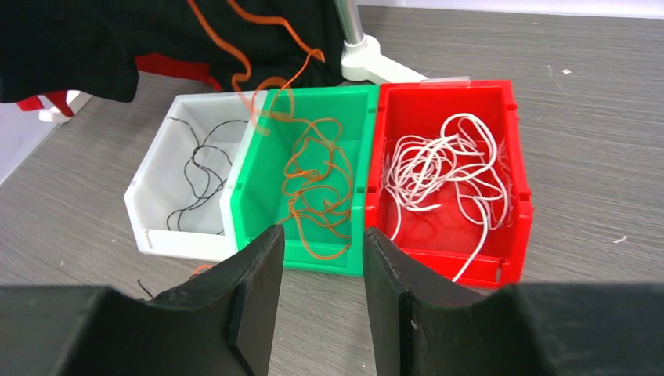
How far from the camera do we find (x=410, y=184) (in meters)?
0.351

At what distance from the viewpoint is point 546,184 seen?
0.329 m

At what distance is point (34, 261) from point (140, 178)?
0.219 m

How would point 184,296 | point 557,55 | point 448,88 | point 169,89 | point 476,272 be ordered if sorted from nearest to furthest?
point 184,296, point 476,272, point 448,88, point 557,55, point 169,89

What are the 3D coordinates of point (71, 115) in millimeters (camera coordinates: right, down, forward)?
(-351, -105, 459)

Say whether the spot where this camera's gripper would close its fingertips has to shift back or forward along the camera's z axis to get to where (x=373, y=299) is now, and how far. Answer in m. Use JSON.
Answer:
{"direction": "back", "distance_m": 0.041}

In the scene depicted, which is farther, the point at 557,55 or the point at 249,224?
the point at 557,55

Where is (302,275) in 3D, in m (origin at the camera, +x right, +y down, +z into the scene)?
(-0.025, 0.082, 0.336)

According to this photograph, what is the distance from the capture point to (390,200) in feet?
1.065

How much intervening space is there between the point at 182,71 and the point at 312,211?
1.001ft

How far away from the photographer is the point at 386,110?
0.318m

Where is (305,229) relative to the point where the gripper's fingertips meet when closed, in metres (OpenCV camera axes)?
(-0.020, 0.022, 0.209)

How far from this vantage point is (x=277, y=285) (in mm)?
125

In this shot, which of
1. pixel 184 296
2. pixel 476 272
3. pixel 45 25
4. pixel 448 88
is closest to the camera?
pixel 184 296

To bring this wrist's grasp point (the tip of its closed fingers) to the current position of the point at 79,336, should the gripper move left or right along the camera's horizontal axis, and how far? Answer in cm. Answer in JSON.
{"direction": "left", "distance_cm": 2.0}

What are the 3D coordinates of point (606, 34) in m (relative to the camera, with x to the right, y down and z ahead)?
(0.338, -0.191, 0.407)

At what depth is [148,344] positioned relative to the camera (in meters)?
0.043

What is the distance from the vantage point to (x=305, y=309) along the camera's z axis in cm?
31.8

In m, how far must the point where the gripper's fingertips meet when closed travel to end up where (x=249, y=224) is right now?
0.183

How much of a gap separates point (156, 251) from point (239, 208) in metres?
0.120

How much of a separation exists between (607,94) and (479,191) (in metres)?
0.193

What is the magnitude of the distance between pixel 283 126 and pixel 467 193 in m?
0.209

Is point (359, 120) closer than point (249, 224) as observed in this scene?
No

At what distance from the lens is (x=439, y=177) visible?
1.089 feet

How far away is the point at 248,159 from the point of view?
0.324 m

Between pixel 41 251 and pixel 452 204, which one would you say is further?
pixel 41 251

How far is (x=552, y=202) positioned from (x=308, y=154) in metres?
0.258
